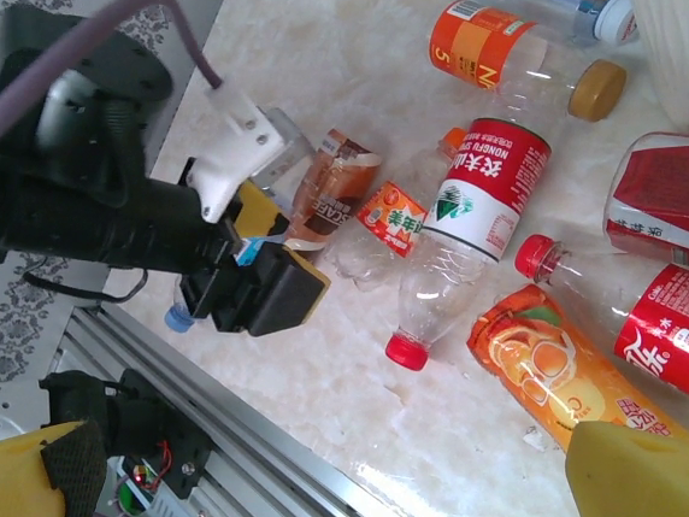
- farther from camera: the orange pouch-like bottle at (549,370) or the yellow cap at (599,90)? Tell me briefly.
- The yellow cap, by depth.
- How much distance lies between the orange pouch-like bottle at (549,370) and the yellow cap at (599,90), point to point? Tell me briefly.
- The distance is about 0.195 m.
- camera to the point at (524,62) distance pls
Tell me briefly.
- The point at (524,62) sits about 0.358 m away.
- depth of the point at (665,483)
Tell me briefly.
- Depth: 0.069 m.
